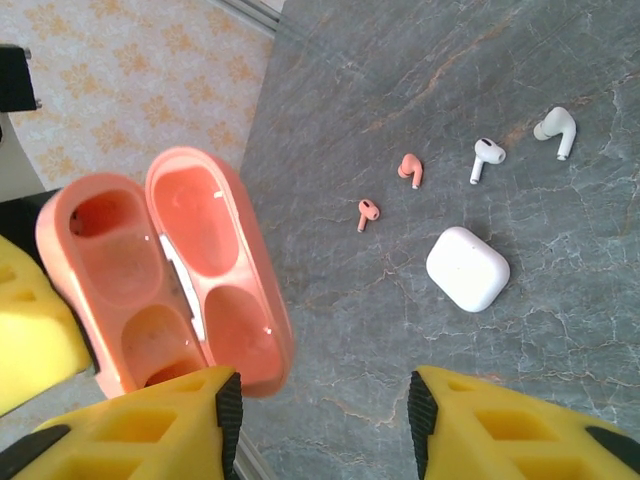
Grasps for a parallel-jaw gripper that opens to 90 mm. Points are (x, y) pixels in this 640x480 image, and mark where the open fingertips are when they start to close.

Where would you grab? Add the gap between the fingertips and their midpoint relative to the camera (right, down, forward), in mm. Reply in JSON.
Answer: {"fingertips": [[363, 225], [382, 197]], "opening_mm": 35, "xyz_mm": [47, -24, 381]}

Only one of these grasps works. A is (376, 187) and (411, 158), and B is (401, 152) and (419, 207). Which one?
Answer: B

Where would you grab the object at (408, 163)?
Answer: [[393, 184], [431, 153]]

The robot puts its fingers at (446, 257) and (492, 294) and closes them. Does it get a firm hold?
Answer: No

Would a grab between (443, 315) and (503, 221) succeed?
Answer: Yes

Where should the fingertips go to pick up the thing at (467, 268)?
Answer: [[445, 305], [500, 231]]

